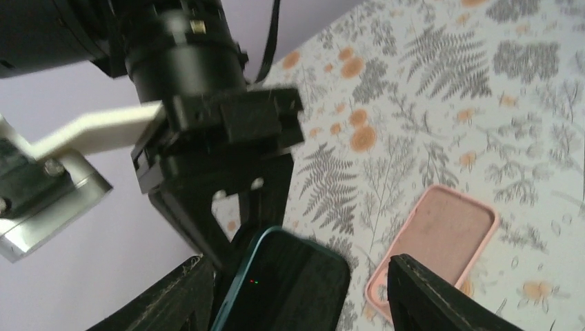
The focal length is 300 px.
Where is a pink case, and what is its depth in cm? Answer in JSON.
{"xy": [445, 207], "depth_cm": 32.1}
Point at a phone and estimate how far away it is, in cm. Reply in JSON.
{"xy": [287, 292], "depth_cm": 15.6}
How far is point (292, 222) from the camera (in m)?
0.452
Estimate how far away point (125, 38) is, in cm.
14.8
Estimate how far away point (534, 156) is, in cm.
29.0
